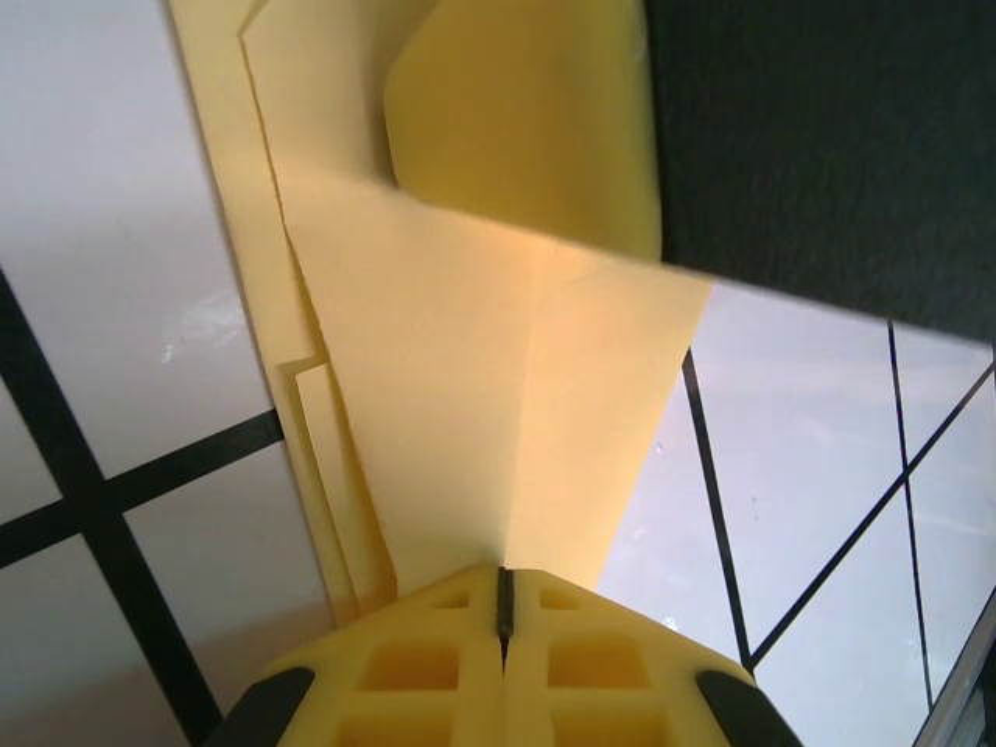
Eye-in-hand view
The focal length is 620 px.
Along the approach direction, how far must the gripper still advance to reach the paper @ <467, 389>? The paper @ <467, 389>: 11mm.
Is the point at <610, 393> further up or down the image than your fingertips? The point at <610, 393> is further up in the image.
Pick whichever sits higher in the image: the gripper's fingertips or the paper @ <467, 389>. The paper @ <467, 389> is higher in the image.
